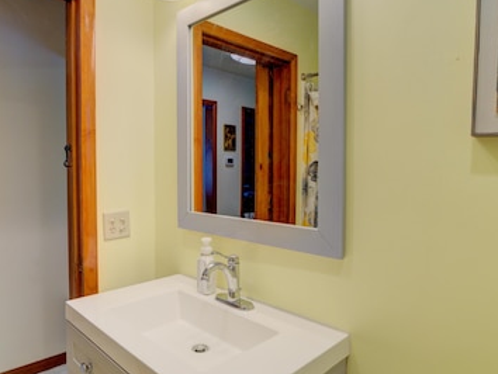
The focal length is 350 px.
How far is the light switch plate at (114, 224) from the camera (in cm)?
149.8
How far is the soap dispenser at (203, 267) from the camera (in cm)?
126.3
